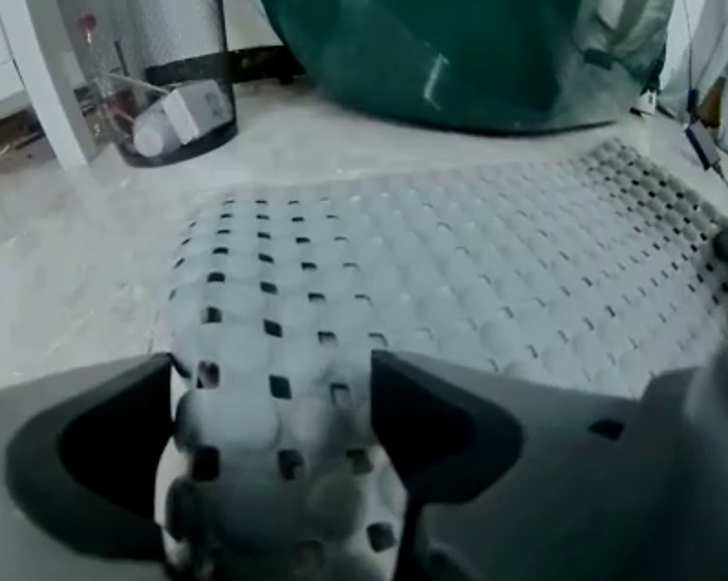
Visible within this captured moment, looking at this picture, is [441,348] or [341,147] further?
[341,147]

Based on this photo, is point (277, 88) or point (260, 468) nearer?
point (260, 468)

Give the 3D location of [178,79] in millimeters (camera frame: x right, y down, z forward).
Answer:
(-220, -257, 221)

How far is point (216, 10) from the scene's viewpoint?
205 millimetres

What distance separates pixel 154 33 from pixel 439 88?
0.38 meters

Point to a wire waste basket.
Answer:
[147,37]

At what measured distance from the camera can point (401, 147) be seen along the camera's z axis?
0.31 metres

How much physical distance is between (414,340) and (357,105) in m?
0.39

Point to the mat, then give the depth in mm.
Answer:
(465, 265), 150 mm

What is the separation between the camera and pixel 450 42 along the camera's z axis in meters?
0.24

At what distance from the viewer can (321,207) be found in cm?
15.8

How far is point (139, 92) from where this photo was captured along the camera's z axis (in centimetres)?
20.4

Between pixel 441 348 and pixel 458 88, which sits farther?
pixel 458 88

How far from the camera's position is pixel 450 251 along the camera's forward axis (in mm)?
153

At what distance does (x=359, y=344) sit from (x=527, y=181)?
0.26 metres

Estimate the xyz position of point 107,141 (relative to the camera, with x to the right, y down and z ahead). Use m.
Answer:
(-0.453, -0.251, 0.303)

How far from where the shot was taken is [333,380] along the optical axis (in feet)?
0.36

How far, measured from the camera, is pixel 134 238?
17.8 centimetres

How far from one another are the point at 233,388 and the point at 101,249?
19.9 cm
